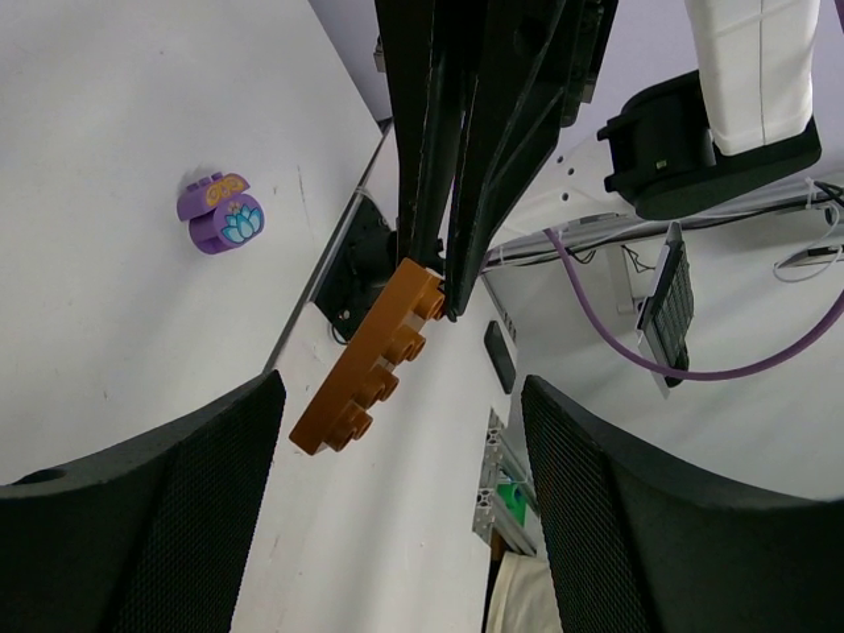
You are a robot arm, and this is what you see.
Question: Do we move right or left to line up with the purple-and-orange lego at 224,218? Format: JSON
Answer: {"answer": "left"}

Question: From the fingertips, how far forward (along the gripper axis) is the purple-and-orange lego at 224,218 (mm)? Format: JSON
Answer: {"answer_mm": 258}

